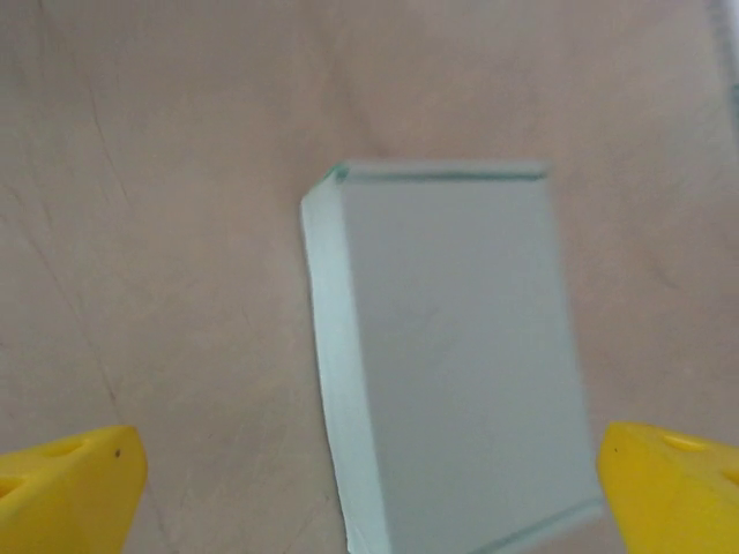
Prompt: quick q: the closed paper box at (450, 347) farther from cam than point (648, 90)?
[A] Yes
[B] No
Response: B

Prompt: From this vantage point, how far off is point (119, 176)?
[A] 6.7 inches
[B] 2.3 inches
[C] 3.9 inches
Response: A

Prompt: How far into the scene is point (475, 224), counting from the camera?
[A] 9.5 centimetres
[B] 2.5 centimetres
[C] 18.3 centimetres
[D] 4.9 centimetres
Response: C

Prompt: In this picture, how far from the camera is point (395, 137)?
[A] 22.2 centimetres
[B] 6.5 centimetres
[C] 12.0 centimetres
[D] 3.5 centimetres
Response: A

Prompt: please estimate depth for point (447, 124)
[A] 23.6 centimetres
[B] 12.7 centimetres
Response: A

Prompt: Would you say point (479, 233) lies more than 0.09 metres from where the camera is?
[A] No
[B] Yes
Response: B

